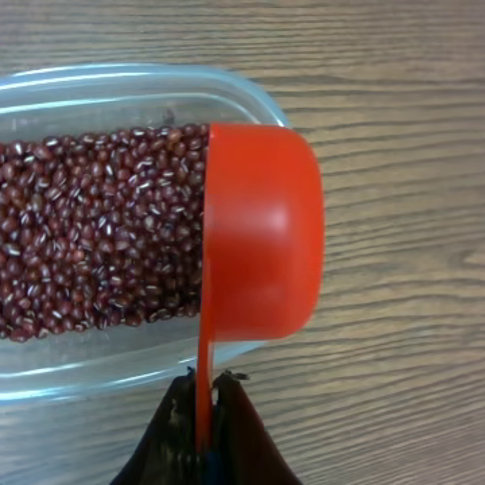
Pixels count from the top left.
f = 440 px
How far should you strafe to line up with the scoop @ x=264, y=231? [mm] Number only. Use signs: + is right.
11

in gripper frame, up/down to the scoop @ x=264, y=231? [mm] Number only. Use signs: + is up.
31

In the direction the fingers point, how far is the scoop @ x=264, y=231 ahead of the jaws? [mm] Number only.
21

